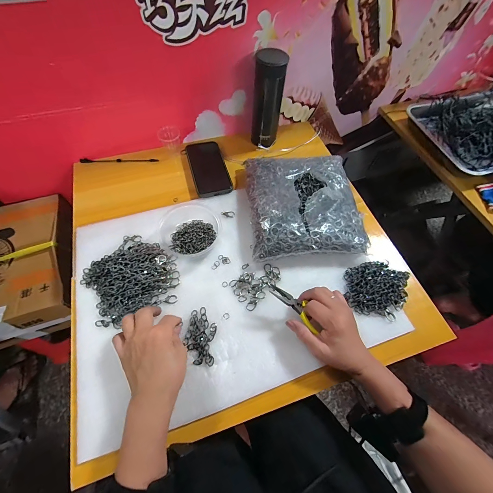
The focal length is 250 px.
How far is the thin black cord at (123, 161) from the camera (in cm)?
60.7
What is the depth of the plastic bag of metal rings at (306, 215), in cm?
51.6
